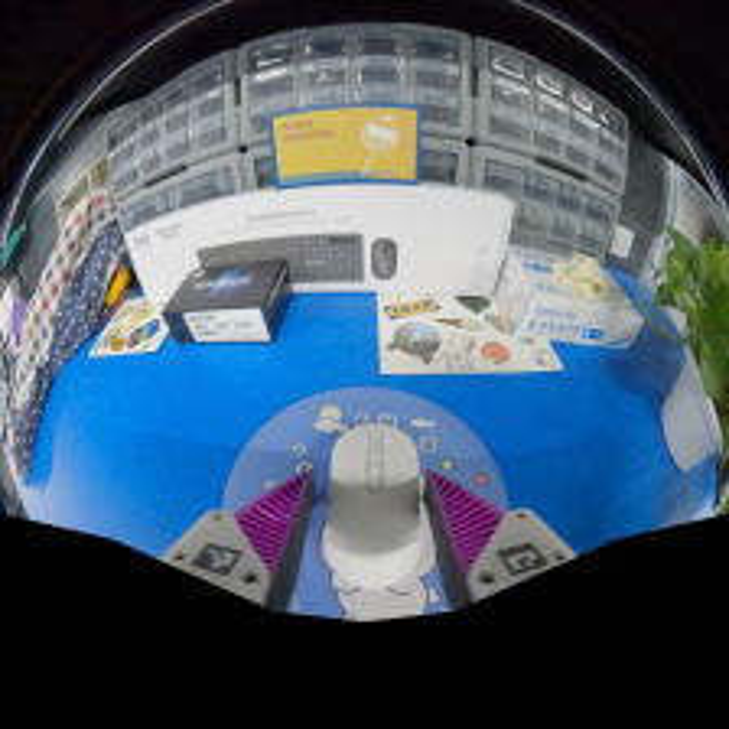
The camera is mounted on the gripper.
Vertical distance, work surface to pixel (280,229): 9.3 centimetres
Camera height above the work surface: 20.9 centimetres
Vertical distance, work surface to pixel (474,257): 5.9 centimetres
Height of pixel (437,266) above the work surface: 4.4 centimetres
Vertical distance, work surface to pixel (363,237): 7.8 centimetres
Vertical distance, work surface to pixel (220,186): 15.0 centimetres
